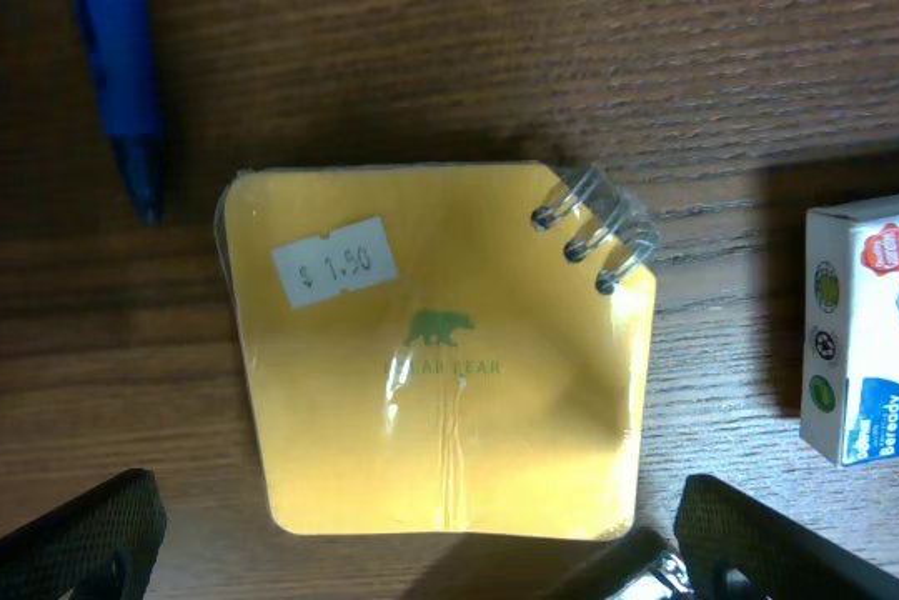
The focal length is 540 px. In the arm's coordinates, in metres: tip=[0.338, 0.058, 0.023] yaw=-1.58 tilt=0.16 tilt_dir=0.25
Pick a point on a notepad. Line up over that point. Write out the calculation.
Notepad: at (447, 355)
Where the gripper would land: (424, 442)
Offset right in the image: about 0.005 m
Offset up in the image: about 0.019 m
Image right, in the arm's axes = (cos(yaw), sin(yaw)) = (cos(-1.58), sin(-1.58)) = (-0.009, -1.000)
Image up, in the arm's axes = (-sin(yaw), cos(yaw)) = (1.000, -0.009)
Move = offset right * image right + offset up * image up = 0.005 * (-0.009, -1.000) + 0.019 * (1.000, -0.009) = (0.019, -0.005) m
Target = tip + move = (0.338, 0.058) + (0.019, -0.005) = (0.357, 0.053) m
Distance to move = sqrt(0.019^2 + (-0.005)^2) = 0.01965 m
Lined up before the move (within 0.02 m)? 0.01965 < 0.02, so yes
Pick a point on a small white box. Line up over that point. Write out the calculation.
Small white box: at (879, 407)
Where the gripper would land: (424, 442)
Offset right in the image: about 0.087 m
Offset up in the image: about 0.012 m
Image right, in the arm's axes = (cos(yaw), sin(yaw)) = (cos(-1.58), sin(-1.58)) = (-0.009, -1.000)
Image up, in the arm's axes = (-sin(yaw), cos(yaw)) = (1.000, -0.009)
Move = offset right * image right + offset up * image up = 0.087 * (-0.009, -1.000) + 0.012 * (1.000, -0.009) = (0.011, -0.087) m
Target = tip + move = (0.338, 0.058) + (0.011, -0.087) = (0.349, -0.029) m
Distance to move = sqrt(0.011^2 + (-0.087)^2) = 0.088 m
Lined up before the move (within 0.02 m)? 0.088 >= 0.02, so no
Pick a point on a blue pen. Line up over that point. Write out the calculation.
Blue pen: at (124, 60)
Where the gripper would land: (424, 442)
Offset right in the image: about -0.056 m
Offset up in the image: about 0.074 m
Image right, in the arm's axes = (cos(yaw), sin(yaw)) = (cos(-1.58), sin(-1.58)) = (-0.009, -1.000)
Image up, in the arm's axes = (-sin(yaw), cos(yaw)) = (1.000, -0.009)
Move = offset right * image right + offset up * image up = -0.056 * (-0.009, -1.000) + 0.074 * (1.000, -0.009) = (0.075, 0.055) m
Target = tip + move = (0.338, 0.058) + (0.075, 0.055) = (0.413, 0.113) m
Distance to move = sqrt(0.075^2 + 0.055^2) = 0.093 m
Lined up before the move (within 0.02 m)? 0.093 >= 0.02, so no
